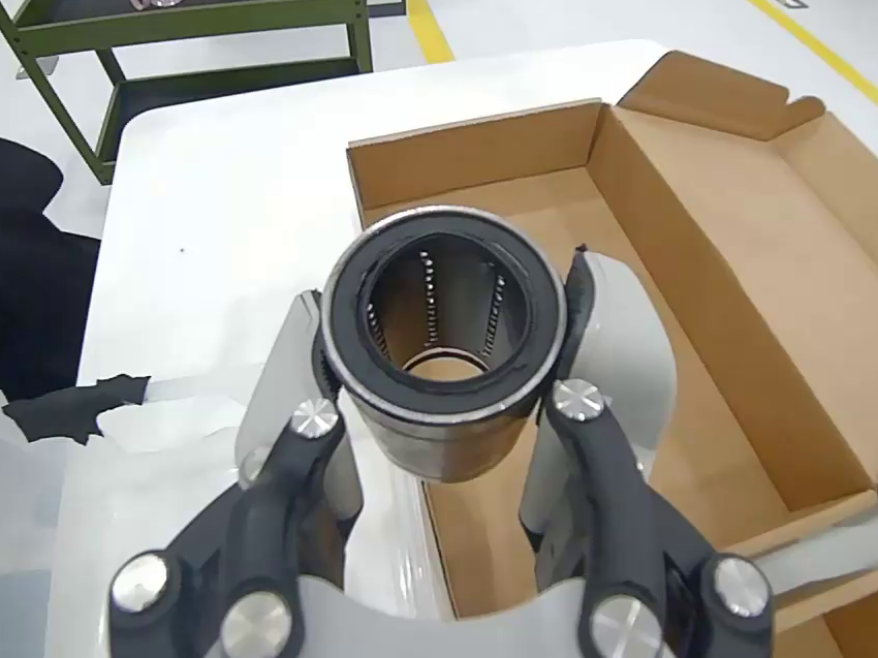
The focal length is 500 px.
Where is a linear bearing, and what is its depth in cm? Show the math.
Location: (437, 398)
Edge pixels: (352, 396), (554, 270)
Size in pixels = sqrt((554 - 352)^2 + (396 - 270)^2) = 238 px
True size ≈ 5.2 cm
Depth = focal length * true size / size in pixels = 500 * 5.2 / 238 = 10.9 cm
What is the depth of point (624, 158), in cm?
37.9
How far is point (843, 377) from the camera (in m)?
0.264
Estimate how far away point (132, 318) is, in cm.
36.0
